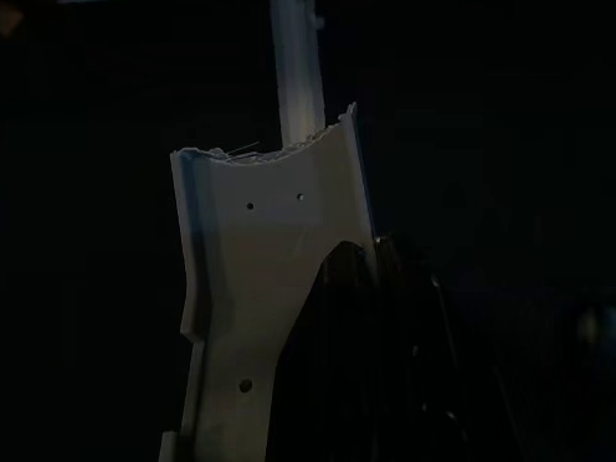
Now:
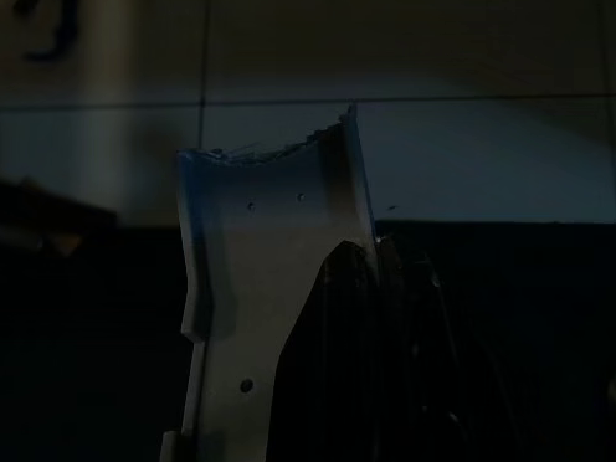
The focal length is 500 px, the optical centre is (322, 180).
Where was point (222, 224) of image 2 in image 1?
moved
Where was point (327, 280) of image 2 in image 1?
on the gripper
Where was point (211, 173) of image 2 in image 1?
moved
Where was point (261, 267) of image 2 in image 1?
moved
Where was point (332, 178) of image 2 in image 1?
moved
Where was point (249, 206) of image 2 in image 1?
moved
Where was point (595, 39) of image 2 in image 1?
out of view
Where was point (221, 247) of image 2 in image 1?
moved
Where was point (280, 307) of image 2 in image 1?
moved
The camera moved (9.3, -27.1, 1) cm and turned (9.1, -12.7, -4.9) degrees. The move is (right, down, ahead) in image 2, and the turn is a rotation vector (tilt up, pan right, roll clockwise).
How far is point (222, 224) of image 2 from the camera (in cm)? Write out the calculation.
Same point in image 1: it moved, so can't triangulate
Depth: about 14.5 cm
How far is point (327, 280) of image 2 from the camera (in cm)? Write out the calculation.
Same point in image 1: it moves with the camera, so can't triangulate
Depth: about 9.4 cm
